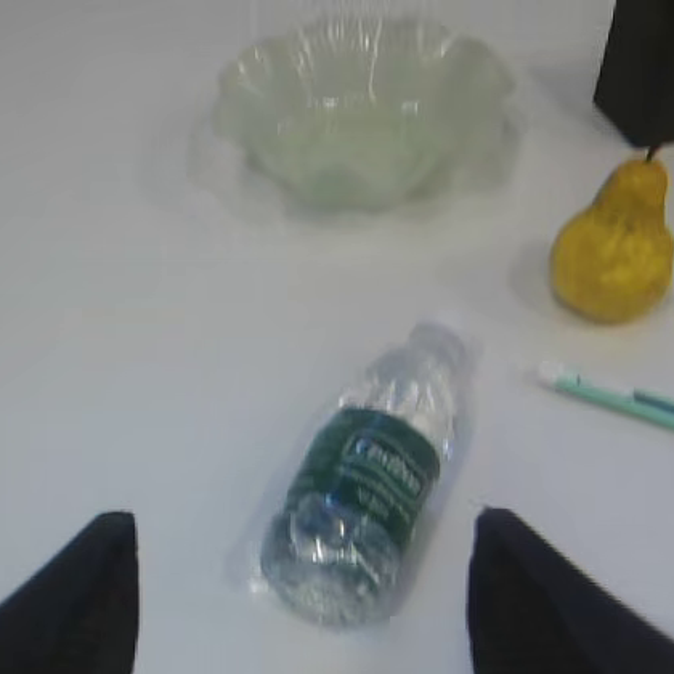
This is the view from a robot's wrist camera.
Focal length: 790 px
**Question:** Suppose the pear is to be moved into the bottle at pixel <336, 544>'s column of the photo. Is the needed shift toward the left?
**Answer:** yes

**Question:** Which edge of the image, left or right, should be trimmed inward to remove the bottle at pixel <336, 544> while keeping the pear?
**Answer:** left

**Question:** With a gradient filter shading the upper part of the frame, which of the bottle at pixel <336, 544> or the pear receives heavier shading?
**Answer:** the pear

